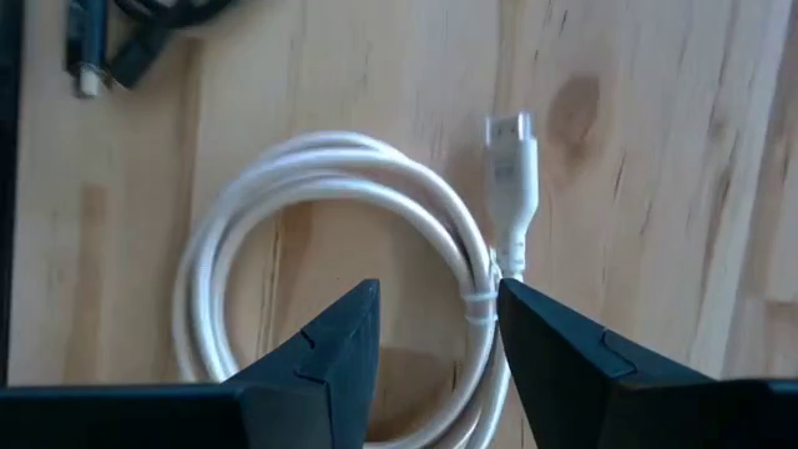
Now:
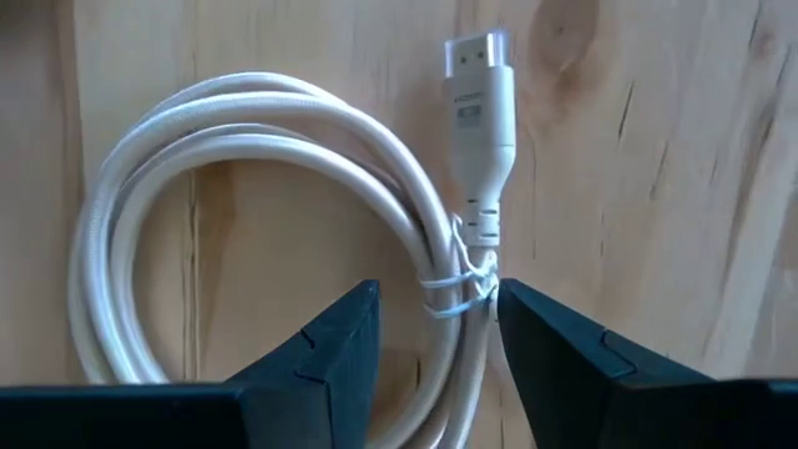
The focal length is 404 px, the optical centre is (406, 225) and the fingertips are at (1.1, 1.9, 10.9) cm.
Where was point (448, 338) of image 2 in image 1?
[483, 344]
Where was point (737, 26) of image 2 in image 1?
[698, 117]
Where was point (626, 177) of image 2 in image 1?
[621, 223]
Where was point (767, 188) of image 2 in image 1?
[729, 234]
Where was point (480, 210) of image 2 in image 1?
[511, 243]
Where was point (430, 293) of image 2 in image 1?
[470, 306]
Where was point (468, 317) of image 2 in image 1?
[499, 324]
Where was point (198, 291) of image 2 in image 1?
[274, 304]
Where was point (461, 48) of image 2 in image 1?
[498, 124]
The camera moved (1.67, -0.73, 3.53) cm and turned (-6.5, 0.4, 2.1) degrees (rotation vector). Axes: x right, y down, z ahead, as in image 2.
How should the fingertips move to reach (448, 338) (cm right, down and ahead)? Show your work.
Same point in image 1: (483, 344)
Lens distortion: small
Without the rotation = (483, 344) rotated by (6.5, -0.4, -2.1) degrees = (481, 293)
Shift in y = 293 - 338 = -45 px
Pixels from centre = 293 - 225 = 68 px
Depth = (focal length * move down - pixels from centre * move ahead) / shift = (404 * (-0.73) - 68 * 3.53) / (-45) = (-294.92 - 240.04) / (-45) = -534.96 / (-45) = 11.9 cm
Right of the camera = (x - centre x) * depth / focal length = (448 - 406) * 11.9 / 404 = 1.2 cm
Down from the camera = (y - centre y) * depth / focal length = (338 - 225) * 11.9 / 404 = 3.3 cm
From the fingertips = (right, down, depth) - fingertips = (1.2, 3.3, 11.9) - (1.1, 1.9, 10.9) = (0.1, 1.4, 1.0) cm
Would closing now pinch that exact spot? maybe
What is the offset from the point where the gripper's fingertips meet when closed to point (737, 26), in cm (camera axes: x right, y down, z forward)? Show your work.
Same point in image 1: (698, 117)
Lens distortion: small
Without the rotation = (698, 117) rotated by (6.5, -0.4, -2.1) degrees = (700, 56)
Shift in x = 700 - 737 = -37 px
Pixels from centre = 700 - 406 = 294 px
Depth = (focal length * move right - pixels from centre * move ahead) / shift = (404 * 1.67 - 294 * 3.53) / (-37) = (674.68 - 1037.82) / (-37) = -363.14 / (-37) = 9.8 cm
Right of the camera = (x - centre x) * depth / focal length = (737 - 406) * 9.8 / 404 = 8.0 cm
Down from the camera = (y - centre y) * depth / focal length = (26 - 225) * 9.8 / 404 = -4.8 cm
From the fingertips = (right, down, depth) - fingertips = (8.0, -4.8, 9.8) - (1.1, 1.9, 10.9) = (6.9, -6.7, -1.1) cm
Would closing now pinch that exact spot? no
